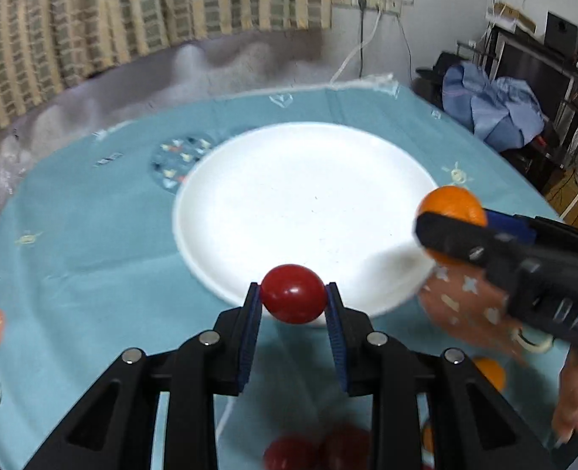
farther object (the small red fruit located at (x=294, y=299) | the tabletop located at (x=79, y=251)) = the tabletop
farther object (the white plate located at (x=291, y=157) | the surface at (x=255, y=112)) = the surface at (x=255, y=112)
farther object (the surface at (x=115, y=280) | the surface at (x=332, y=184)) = the surface at (x=332, y=184)
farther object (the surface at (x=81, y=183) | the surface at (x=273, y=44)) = the surface at (x=273, y=44)
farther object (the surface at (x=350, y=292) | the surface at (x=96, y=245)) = the surface at (x=96, y=245)
